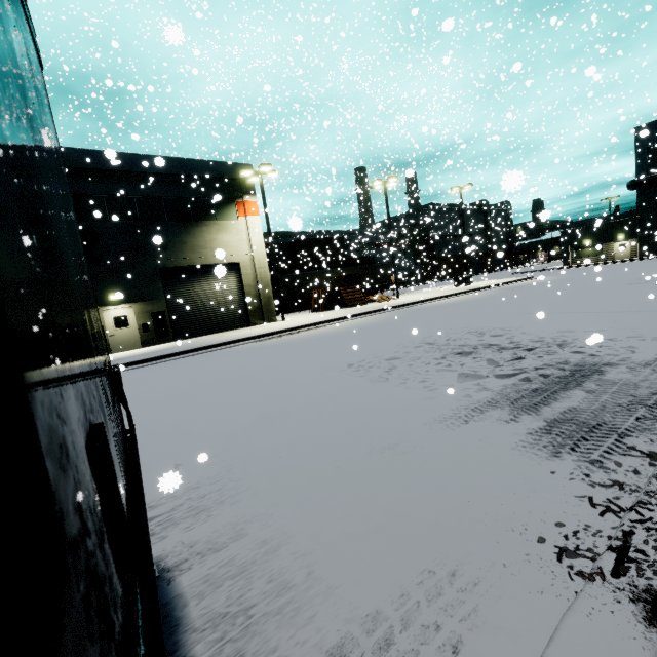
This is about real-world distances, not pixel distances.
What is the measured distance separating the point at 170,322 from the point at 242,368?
12156mm

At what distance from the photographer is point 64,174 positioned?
6.91 ft

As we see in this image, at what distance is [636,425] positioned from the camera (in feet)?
12.4

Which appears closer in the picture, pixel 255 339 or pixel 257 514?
pixel 257 514

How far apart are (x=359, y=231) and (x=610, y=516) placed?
5688cm

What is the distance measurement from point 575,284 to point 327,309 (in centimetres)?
1660

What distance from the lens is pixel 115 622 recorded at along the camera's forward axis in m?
0.68

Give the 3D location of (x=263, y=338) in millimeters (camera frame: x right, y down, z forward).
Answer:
(-3259, 488, 16422)

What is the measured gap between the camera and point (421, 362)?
7805mm

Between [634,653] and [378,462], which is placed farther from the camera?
[378,462]

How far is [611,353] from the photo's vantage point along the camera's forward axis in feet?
21.2

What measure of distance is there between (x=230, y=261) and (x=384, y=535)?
21.6 metres

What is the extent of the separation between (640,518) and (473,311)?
1400 cm

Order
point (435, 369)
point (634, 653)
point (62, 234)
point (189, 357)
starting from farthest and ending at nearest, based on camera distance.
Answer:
point (189, 357) → point (435, 369) → point (634, 653) → point (62, 234)

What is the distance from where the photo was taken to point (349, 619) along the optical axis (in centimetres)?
205

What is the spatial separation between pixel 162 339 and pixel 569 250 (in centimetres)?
5168

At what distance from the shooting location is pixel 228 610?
7.32 ft

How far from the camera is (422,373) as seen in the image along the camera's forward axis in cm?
702

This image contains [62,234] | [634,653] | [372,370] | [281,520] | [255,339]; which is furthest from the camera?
[255,339]

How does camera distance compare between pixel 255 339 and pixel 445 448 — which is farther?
pixel 255 339

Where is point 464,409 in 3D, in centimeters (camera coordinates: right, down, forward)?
(202, 120, 488)

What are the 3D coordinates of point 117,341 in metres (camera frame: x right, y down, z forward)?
(-11.98, 0.73, 18.66)

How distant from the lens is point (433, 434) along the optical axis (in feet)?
13.9
